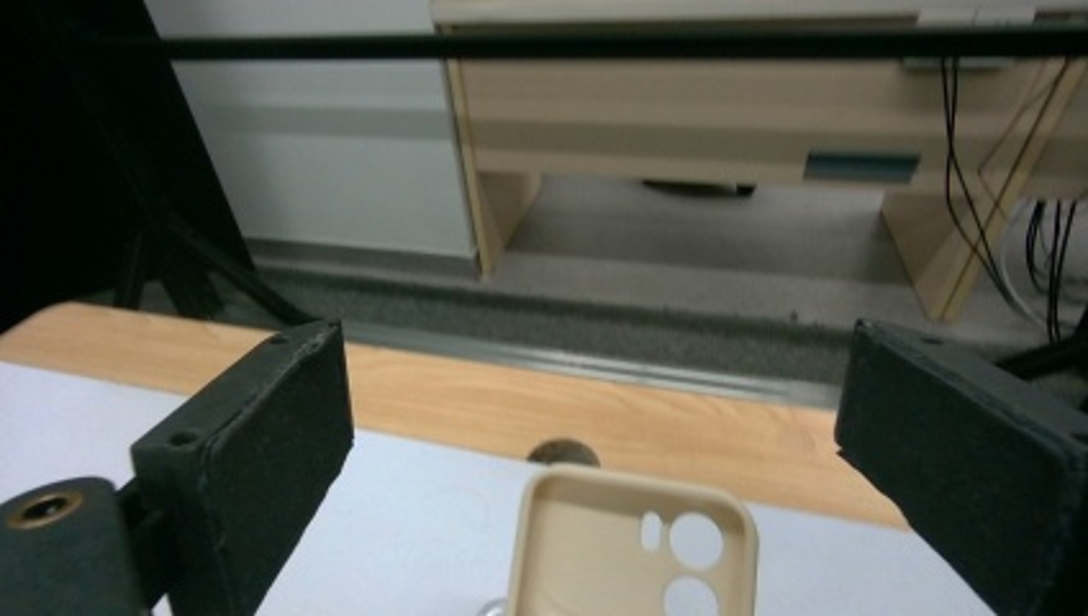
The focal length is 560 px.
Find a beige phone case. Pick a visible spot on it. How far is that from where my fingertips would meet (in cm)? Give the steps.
Where the fingertips would meet: pixel (586, 339), depth ≈ 11.2 cm
Beige phone case: pixel (599, 568), depth ≈ 19.8 cm
Forward = object depth - fingertip depth = 19.8 - 11.2 = 8.6 cm
Right of the fingertips ≈ 1.1 cm
Down from the fingertips ≈ 8.7 cm
Distance = √(forward² + right² + down²) = √(8.6² + 1.1² + 8.7²) = 12.3 cm
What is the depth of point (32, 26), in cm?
106.1
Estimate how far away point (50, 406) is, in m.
0.409
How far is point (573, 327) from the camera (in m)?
1.442
